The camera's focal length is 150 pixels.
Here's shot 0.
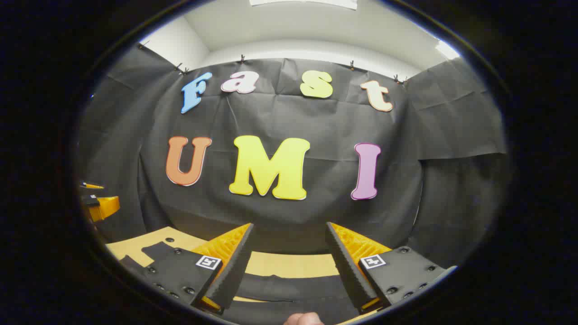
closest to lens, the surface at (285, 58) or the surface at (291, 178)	surface at (291, 178)
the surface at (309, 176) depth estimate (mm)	650
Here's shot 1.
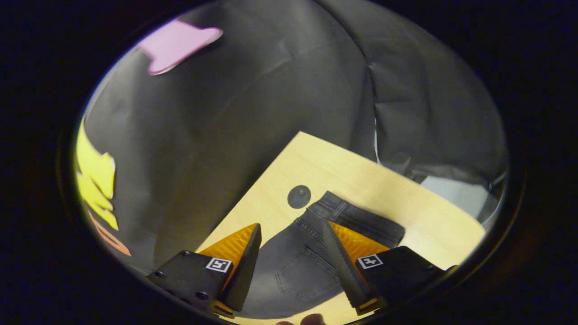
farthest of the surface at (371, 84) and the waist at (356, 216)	surface at (371, 84)
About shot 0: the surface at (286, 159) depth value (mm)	653
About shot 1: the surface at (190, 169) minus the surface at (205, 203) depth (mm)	-63
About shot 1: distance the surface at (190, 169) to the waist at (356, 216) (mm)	356
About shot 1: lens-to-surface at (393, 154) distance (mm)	729
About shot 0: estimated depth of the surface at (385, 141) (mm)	690
